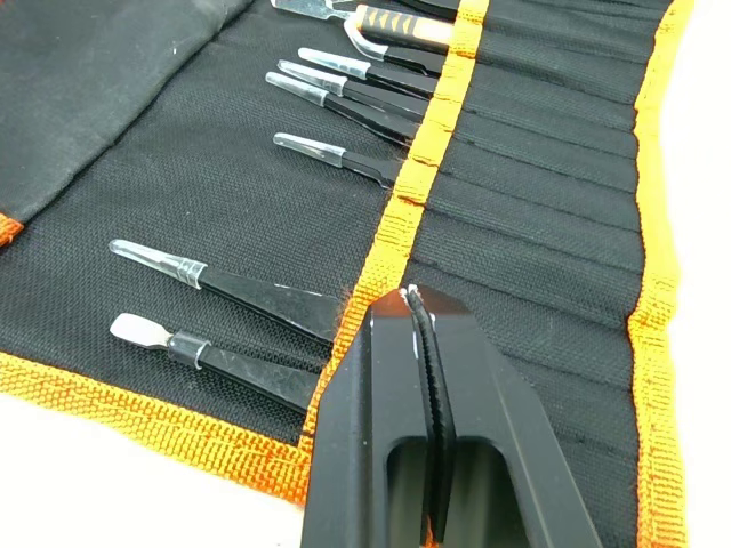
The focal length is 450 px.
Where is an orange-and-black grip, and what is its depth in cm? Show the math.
Pixel: (394, 27)
Edge pixels: (355, 19), (449, 38)
Span in the image = √((449 − 355)² + (38 − 19)²) = 96 px
Real span ≈ 3.4 cm
Depth = focal length × real span / span in the image = 450 × 3.4 / 96 = 15.9 cm
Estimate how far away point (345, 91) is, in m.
0.143
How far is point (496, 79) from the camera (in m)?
0.154
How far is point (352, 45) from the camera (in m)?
0.156
